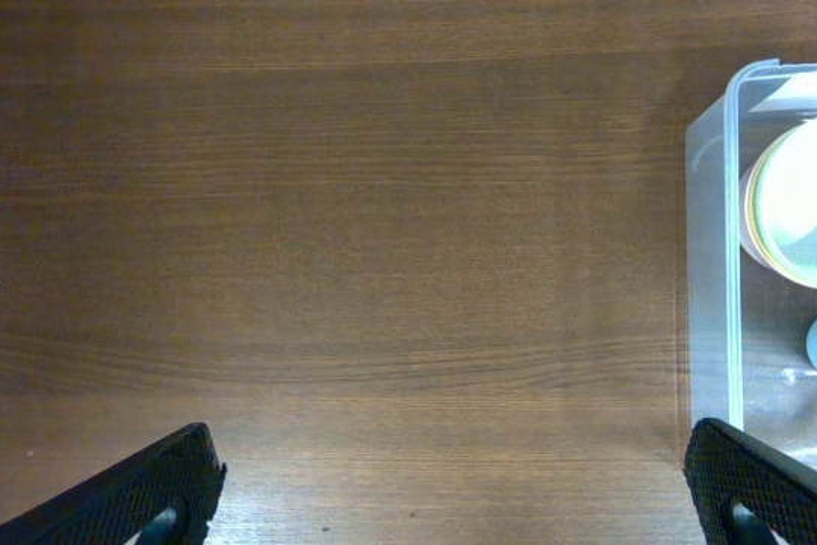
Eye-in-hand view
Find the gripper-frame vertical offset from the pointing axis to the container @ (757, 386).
Down 186 mm.
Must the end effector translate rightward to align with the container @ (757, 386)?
Yes.
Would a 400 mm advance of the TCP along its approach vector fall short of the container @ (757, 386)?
No.
